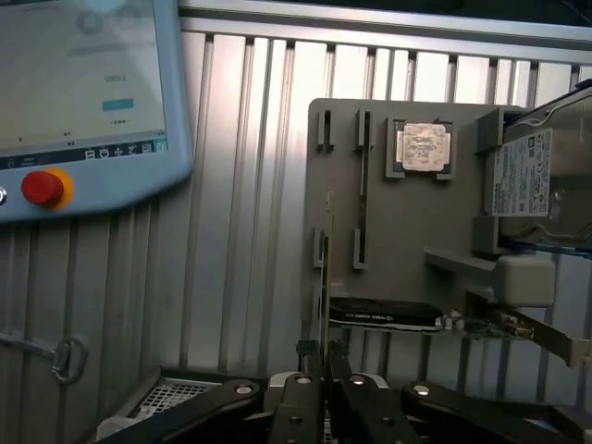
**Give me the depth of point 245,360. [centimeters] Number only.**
36

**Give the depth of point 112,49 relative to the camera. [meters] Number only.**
0.33

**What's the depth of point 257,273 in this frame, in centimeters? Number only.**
36

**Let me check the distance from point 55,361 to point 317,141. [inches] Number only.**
13

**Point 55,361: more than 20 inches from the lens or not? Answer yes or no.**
no

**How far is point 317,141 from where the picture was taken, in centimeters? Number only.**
34

